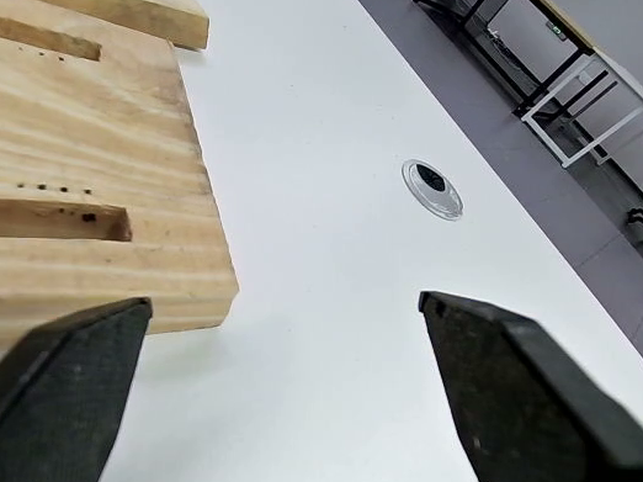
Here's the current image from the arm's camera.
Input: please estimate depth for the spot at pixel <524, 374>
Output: 0.062 metres
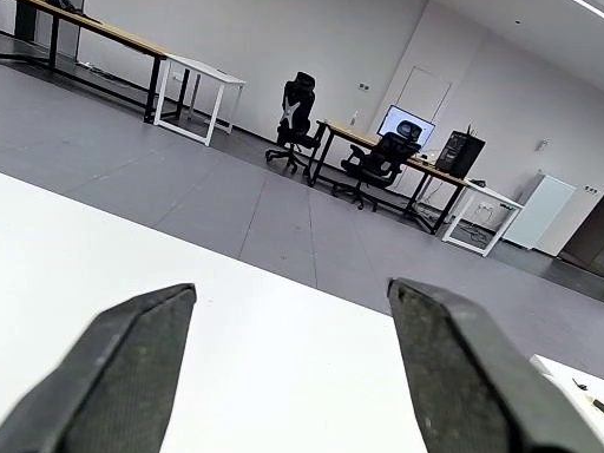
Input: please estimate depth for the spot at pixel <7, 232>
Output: 0.318 metres
